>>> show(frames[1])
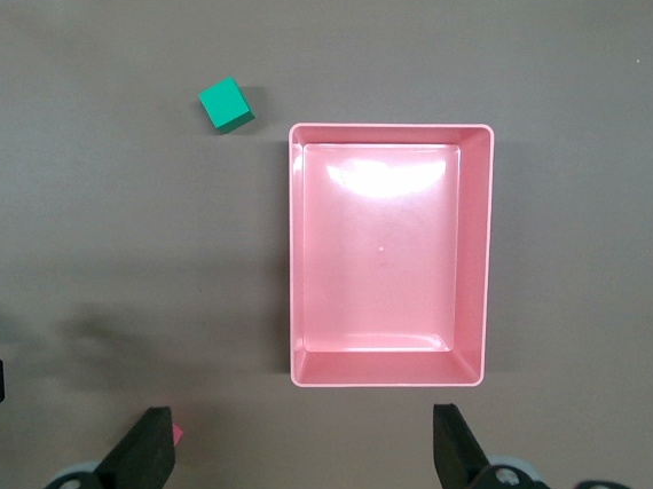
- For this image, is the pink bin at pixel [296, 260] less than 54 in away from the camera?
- Yep.
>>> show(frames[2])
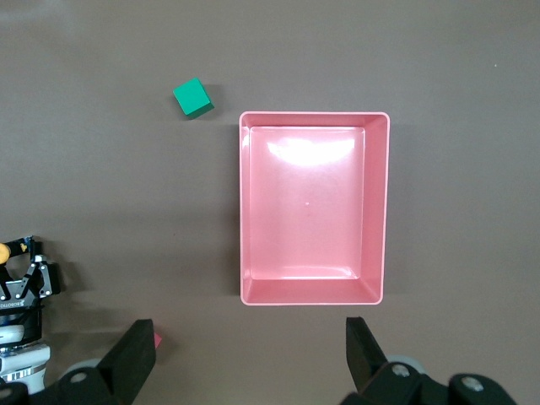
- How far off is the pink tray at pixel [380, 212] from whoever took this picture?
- 21.8 in.
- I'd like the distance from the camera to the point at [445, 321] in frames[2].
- 25.7 in.
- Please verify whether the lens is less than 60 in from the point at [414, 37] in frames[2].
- Yep.
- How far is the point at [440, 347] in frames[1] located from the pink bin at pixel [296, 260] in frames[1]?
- 10.0 in.
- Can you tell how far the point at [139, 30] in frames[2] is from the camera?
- 23.3 in.
